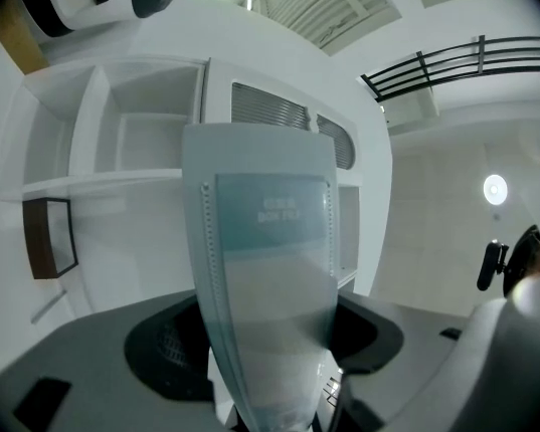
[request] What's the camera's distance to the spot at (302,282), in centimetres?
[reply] 7.7 cm
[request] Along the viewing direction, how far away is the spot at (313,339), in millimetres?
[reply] 79 mm
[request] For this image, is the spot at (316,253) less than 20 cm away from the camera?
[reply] yes
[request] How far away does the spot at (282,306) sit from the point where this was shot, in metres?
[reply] 0.074 m
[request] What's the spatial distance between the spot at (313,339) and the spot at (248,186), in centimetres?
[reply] 10.1 cm
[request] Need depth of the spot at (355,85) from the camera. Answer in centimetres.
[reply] 120.5 cm
